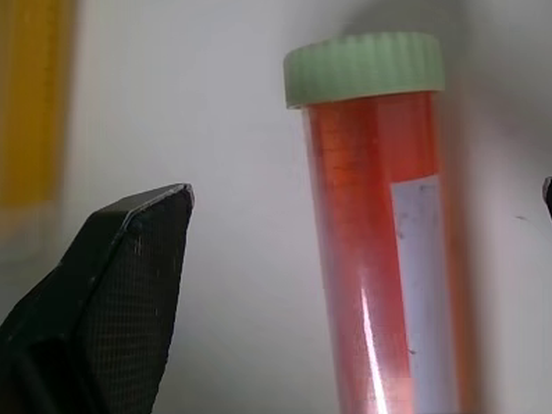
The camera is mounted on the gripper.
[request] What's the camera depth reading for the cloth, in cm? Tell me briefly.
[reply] The camera can't see the cloth from here.
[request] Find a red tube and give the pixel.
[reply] (381, 247)
